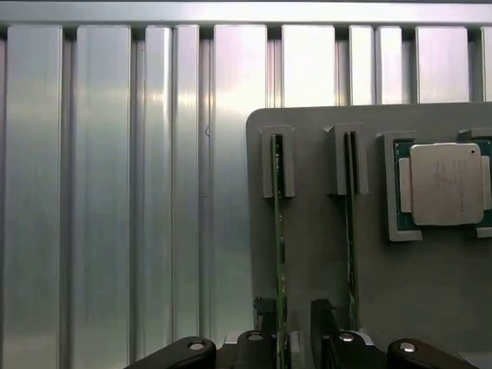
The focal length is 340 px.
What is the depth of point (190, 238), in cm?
19.6
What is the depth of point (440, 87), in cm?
20.0
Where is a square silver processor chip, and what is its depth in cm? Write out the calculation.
Pixel: (447, 179)
Opposite edges: (445, 144), (447, 225)
Apparent size = √((447 − 445)² + (225 − 144)²) = 81 px
True size ≈ 4.2 cm
Depth = focal length × true size ÷ apparent size = 340 × 4.2 ÷ 81 = 17.6 cm
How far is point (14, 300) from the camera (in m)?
0.192
